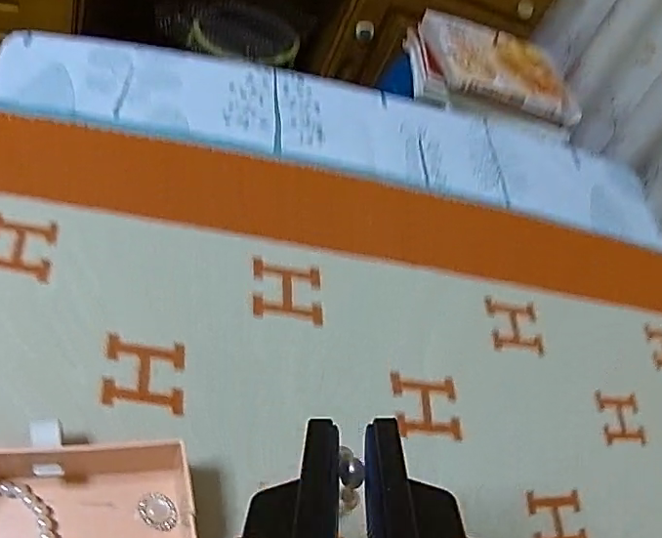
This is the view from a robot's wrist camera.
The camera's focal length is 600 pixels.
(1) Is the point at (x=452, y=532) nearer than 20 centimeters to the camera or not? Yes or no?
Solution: Yes
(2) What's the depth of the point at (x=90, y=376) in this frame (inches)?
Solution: 12.3 inches
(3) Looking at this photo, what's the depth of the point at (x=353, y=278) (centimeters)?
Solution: 40.9 centimeters
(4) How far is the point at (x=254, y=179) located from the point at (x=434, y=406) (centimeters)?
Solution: 20.4 centimeters
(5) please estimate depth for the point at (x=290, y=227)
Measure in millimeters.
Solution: 417 millimeters
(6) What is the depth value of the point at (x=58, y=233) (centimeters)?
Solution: 35.3 centimeters
